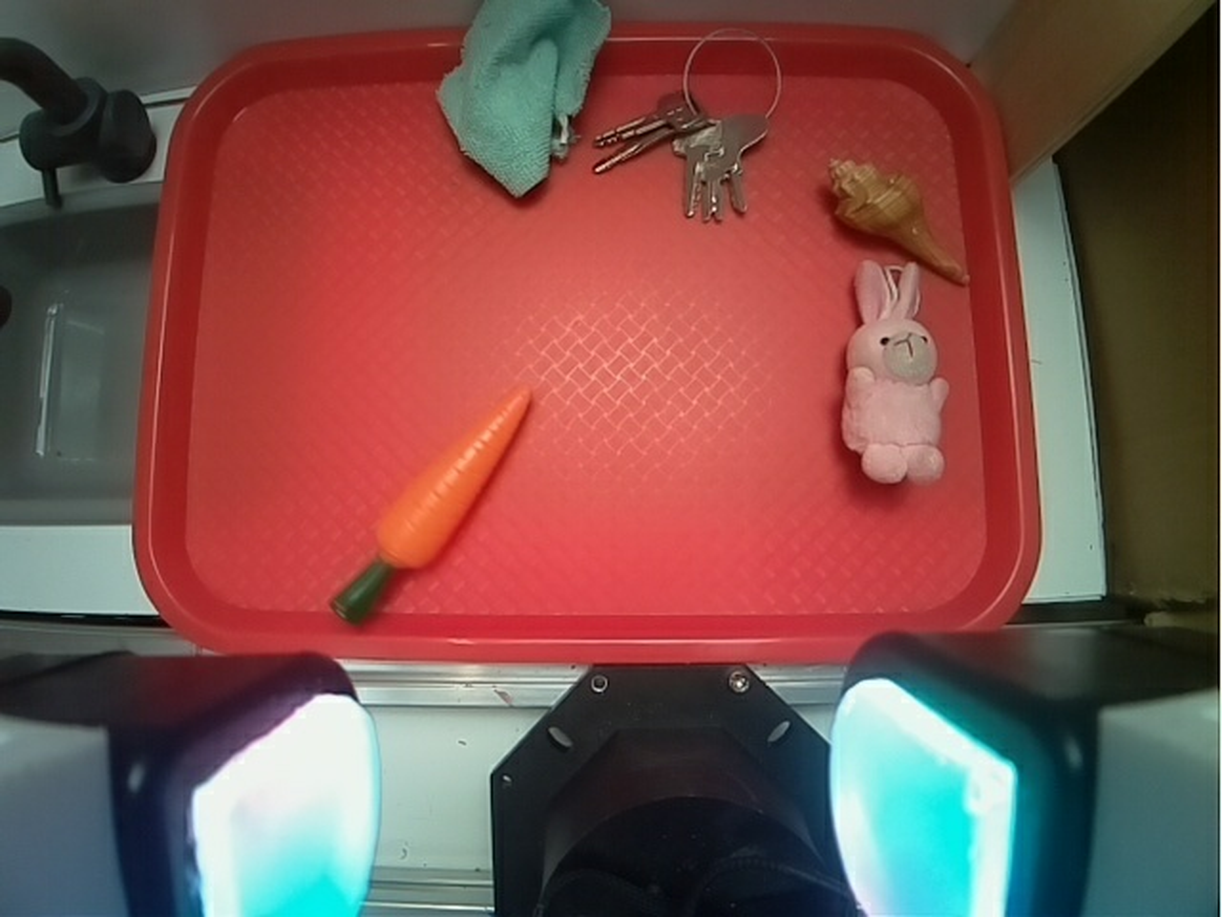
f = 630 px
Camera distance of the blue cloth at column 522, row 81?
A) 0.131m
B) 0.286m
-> B
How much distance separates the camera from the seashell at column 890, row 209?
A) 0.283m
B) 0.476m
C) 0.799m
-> A
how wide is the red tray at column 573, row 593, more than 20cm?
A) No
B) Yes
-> B
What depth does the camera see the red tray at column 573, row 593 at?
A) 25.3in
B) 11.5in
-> B
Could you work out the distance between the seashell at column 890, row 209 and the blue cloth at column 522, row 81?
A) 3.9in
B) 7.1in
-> B
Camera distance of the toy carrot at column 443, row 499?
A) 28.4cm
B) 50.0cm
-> A
